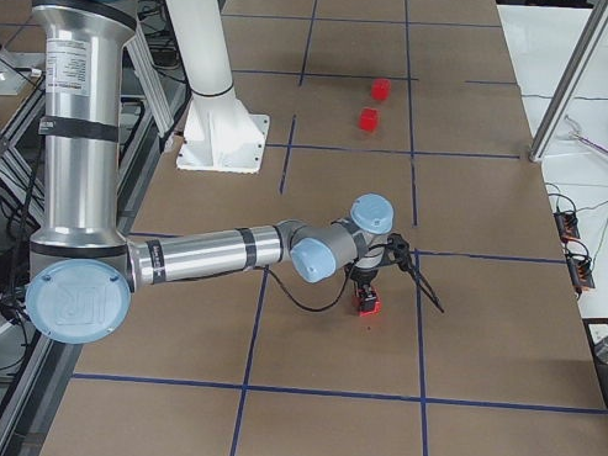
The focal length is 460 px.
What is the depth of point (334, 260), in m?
0.784
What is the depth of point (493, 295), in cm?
116.2
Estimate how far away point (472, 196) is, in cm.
135.8
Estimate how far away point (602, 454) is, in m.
0.943
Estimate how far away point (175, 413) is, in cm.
98.8
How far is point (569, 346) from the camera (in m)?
1.079
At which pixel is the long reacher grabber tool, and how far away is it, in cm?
(603, 149), 161.7 cm
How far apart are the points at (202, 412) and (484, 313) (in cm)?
70.2
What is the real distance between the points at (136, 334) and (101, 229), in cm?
57.8
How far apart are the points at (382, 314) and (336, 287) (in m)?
0.140
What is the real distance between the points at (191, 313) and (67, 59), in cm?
69.8
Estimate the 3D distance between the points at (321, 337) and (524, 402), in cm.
47.7
